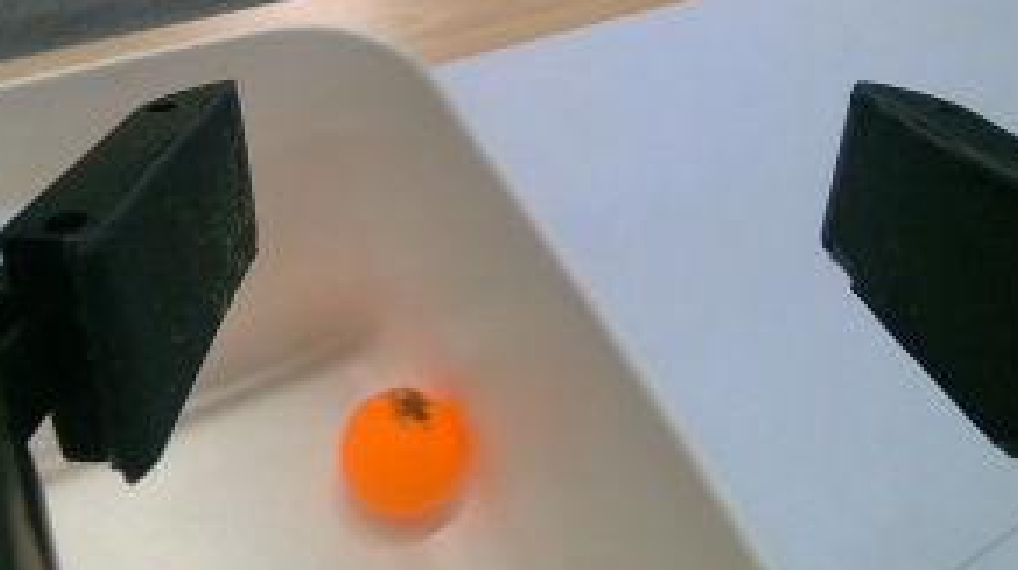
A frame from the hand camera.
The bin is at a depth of 176mm.
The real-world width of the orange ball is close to 42mm.
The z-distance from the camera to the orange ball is 239mm.
